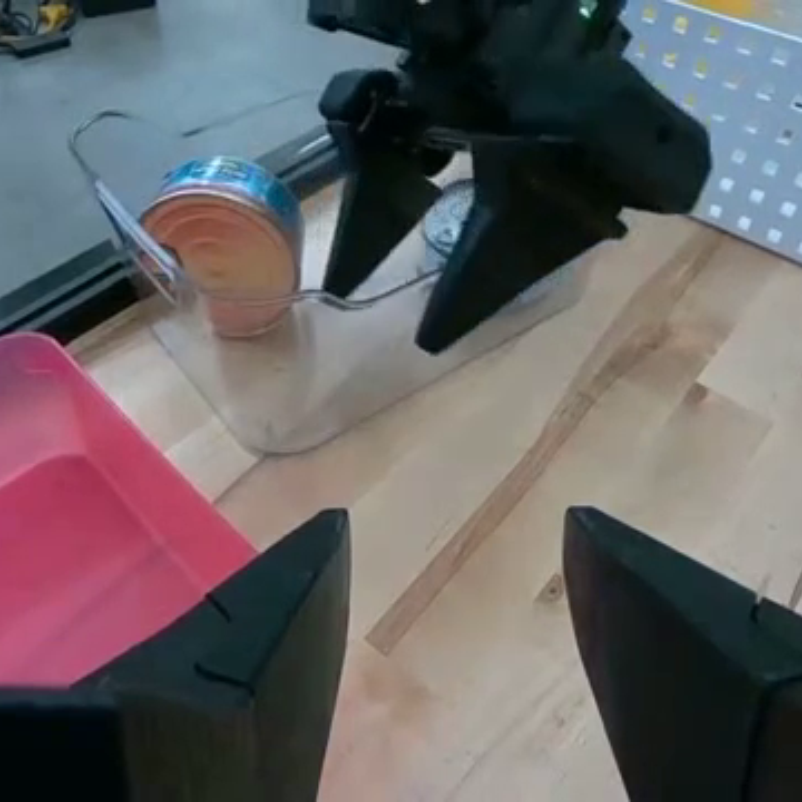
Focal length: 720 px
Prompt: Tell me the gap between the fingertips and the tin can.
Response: Around 23.3 cm

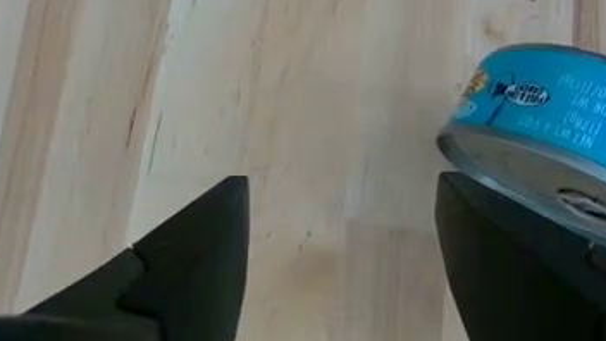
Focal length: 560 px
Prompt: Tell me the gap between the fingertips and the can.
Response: Around 7.4 cm

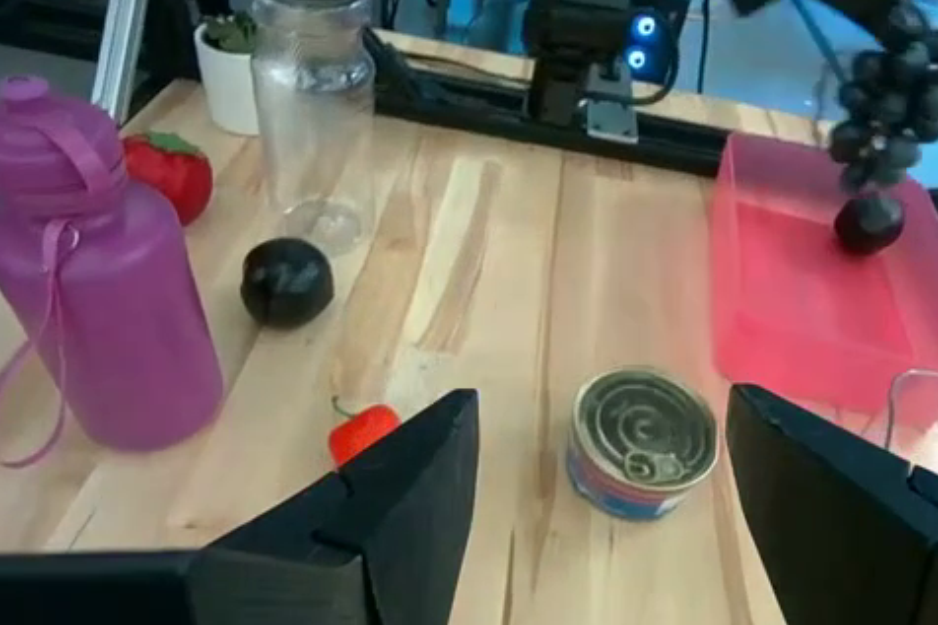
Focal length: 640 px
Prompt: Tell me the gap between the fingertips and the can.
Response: Around 26.1 cm

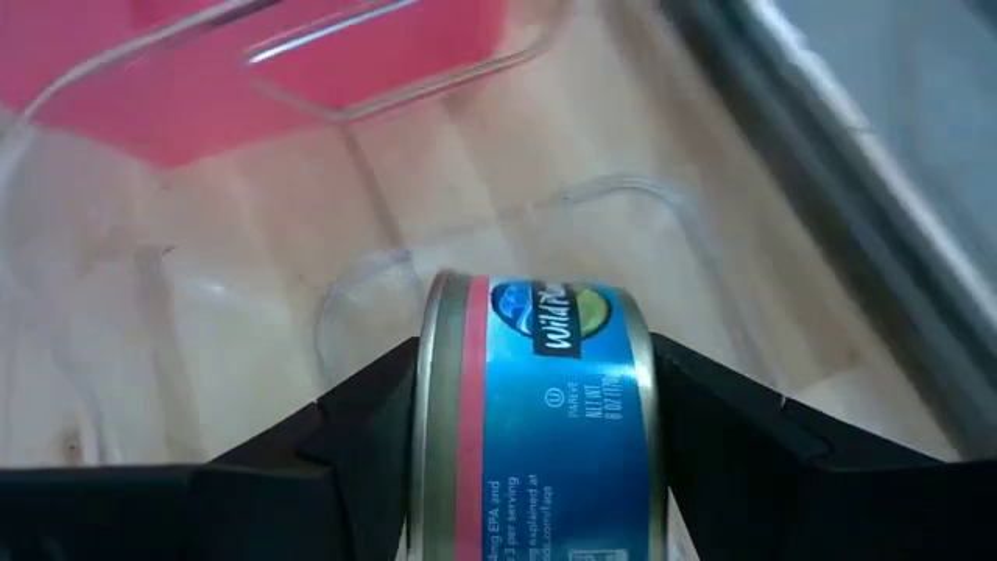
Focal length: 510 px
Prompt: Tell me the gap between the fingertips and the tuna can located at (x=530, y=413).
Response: Around 2.6 cm

